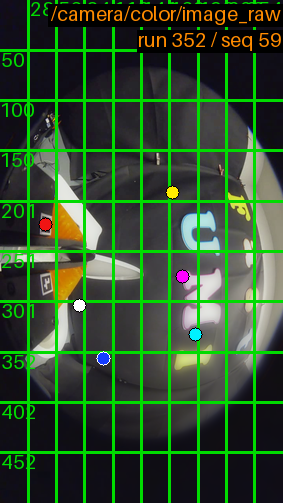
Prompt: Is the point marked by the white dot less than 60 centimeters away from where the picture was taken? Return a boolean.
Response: False

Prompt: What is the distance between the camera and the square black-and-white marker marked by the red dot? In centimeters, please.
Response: ~6.0 centimeters.

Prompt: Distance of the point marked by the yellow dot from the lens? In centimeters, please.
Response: ~86.0 centimeters.

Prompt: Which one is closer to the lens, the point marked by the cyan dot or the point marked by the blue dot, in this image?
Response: The point marked by the cyan dot.

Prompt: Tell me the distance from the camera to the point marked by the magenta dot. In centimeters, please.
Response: ~70.6 centimeters.

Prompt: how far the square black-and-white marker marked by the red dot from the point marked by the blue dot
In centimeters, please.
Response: ~102.4 centimeters.

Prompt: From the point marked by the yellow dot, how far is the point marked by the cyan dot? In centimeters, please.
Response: ~100.3 centimeters.

